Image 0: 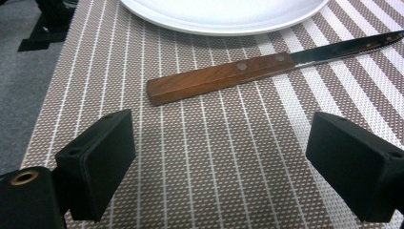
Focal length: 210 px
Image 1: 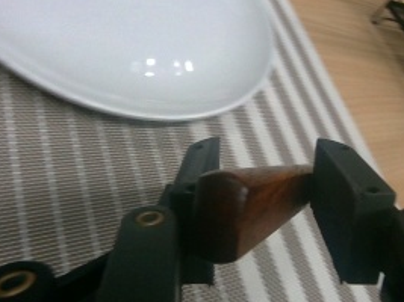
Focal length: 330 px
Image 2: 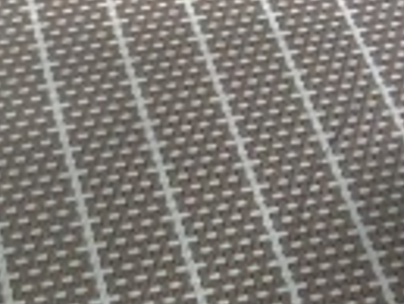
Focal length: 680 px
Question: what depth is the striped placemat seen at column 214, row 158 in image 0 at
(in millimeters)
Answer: Around 113 mm.

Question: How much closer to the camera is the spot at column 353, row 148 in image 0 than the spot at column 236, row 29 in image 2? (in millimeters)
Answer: 44 mm.

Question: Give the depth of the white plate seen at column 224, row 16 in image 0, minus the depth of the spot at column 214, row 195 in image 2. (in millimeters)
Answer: 74 mm.

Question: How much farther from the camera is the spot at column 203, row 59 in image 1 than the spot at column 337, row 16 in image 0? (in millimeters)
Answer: 45 mm.

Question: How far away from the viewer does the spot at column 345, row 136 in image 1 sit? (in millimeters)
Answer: Around 252 mm.

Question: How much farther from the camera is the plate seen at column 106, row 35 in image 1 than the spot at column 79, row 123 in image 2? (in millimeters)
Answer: 102 mm.

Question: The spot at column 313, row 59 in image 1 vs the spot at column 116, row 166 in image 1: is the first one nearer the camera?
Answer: No.

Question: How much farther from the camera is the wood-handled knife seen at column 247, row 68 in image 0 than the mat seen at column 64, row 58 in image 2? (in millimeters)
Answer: 30 mm.

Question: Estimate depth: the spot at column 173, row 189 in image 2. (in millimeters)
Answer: Around 102 mm.

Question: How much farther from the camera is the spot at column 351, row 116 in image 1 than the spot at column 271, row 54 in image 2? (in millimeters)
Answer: 154 mm.

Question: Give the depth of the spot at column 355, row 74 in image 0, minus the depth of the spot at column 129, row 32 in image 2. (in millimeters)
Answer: 33 mm.

